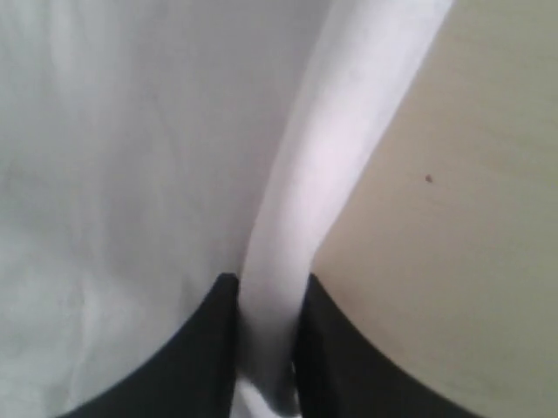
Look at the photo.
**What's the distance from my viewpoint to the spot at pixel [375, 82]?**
8.5 cm

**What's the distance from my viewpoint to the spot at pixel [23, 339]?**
15.0 cm

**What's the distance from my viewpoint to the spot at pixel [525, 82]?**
7.3 cm

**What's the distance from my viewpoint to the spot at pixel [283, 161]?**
9.6 cm

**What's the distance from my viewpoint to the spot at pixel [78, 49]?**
9.2 cm

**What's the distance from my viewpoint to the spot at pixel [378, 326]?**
10.7 cm

